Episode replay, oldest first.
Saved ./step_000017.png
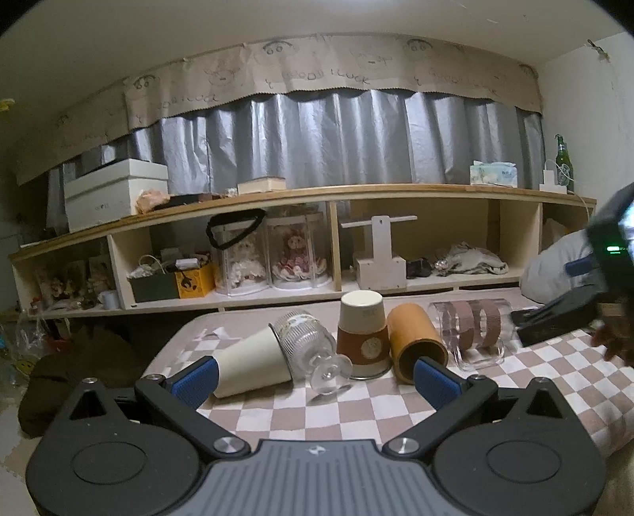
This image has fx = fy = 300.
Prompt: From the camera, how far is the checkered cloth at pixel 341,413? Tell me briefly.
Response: 325 mm, roughly.

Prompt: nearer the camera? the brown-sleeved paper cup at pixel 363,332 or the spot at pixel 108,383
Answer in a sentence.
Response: The closer one is the brown-sleeved paper cup at pixel 363,332.

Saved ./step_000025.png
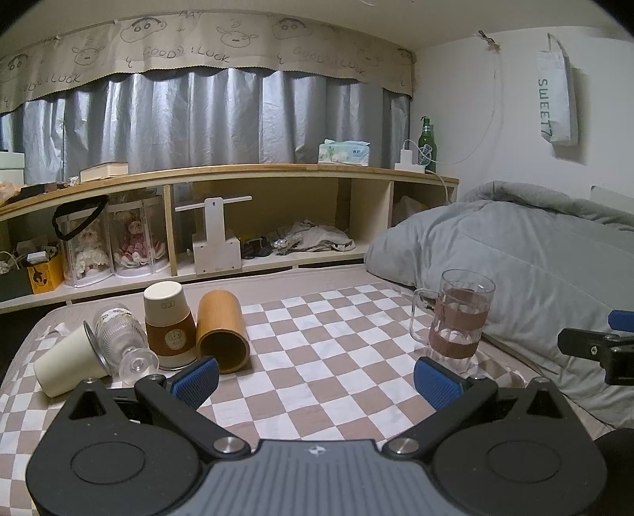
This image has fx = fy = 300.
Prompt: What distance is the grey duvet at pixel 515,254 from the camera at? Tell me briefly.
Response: Looks like 547 mm.

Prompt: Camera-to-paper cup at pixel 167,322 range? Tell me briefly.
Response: About 343 mm from the camera.

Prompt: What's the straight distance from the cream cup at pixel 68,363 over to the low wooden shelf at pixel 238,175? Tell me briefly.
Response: Around 601 mm.

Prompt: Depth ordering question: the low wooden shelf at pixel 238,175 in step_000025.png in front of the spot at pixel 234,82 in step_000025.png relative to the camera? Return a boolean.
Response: true

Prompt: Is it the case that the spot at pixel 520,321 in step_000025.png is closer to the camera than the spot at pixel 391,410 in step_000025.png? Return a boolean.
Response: false

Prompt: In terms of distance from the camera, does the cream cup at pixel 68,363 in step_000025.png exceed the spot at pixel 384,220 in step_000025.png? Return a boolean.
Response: false

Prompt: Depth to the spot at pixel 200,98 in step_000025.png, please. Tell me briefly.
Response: Maybe 826 mm.

